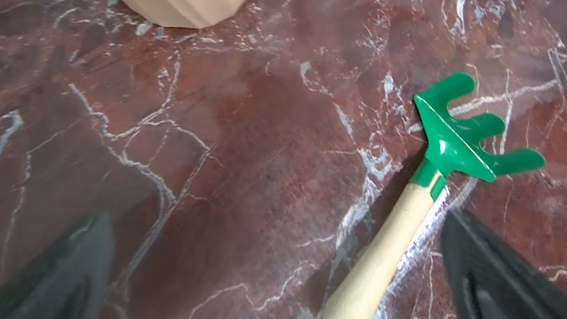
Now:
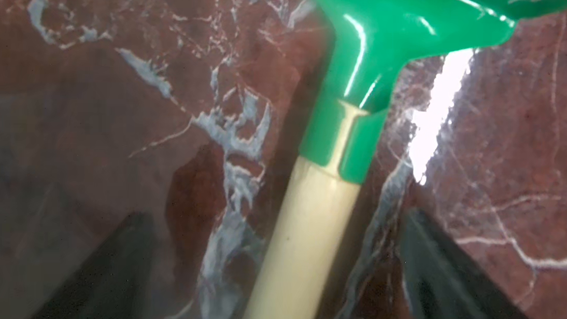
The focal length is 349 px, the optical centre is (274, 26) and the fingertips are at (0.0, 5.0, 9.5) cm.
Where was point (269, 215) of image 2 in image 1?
[380, 209]
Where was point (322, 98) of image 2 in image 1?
[426, 164]
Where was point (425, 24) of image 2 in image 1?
[462, 159]
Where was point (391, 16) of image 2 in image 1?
[450, 149]
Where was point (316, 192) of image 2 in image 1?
[420, 196]
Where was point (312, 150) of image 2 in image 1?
[420, 181]
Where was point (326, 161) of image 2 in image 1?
[427, 186]
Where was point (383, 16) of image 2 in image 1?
[447, 148]
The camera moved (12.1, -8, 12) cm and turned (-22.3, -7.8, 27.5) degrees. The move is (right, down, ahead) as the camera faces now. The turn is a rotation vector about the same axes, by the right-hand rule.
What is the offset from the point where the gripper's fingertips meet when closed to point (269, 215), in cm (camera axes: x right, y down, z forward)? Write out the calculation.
Same point in image 1: (380, 209)
Lens distortion: small
With the camera's turn undone = (380, 209) rotated by (22.3, 7.8, -27.5) degrees = (462, -7)
Shift in y = -7 − 215 = -222 px
Pixels from centre = -7 − 26 = -33 px
Depth = (focal length × move down − pixels from centre × move ahead) ÷ shift = (349 × (-8) − (-33) × 12) ÷ (-222) = (-2792 − (-396)) ÷ (-222) = -2396 ÷ (-222) = 10.8 cm
Right of the camera ≈ -0.2 cm
Down from the camera ≈ 5.5 cm
From the fingertips = (right, down, depth) − fingertips = (-0.2, 5.5, 10.8) − (0.0, 5.0, 9.5) = (-0.2, 0.5, 1.3) cm
If I closed now, would that point be between the fingertips? maybe
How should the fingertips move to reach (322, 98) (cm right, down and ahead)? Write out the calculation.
Same point in image 1: (426, 164)
Lens distortion: small
With the camera's turn undone = (426, 164) rotated by (22.3, 7.8, -27.5) degrees = (496, -68)
Shift in x = 496 − 322 = 174 px
Pixels from centre = 496 − 274 = 222 px
Depth = (focal length × move right − pixels from centre × move ahead) ÷ shift = (349 × 12.1 − 222 × 12) ÷ 174 = (4222.9 − 2664) ÷ 174 = 1558.9 ÷ 174 = 9.0 cm
Right of the camera ≈ 1.2 cm
Down from the camera ≈ 1.7 cm
From the fingertips = (right, down, depth) − fingertips = (1.2, 1.7, 9.0) − (0.0, 5.0, 9.5) = (1.2, -3.3, -0.5) cm
If I closed now, would that point be between the fingertips? no
